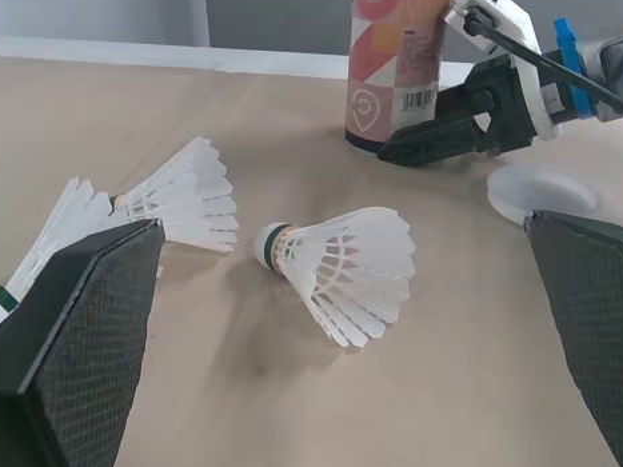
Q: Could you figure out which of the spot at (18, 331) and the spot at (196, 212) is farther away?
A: the spot at (196, 212)
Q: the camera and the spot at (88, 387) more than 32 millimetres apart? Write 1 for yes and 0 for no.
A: 1
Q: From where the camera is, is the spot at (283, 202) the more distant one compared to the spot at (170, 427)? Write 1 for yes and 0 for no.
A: 1
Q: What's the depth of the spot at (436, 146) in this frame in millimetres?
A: around 372 millimetres
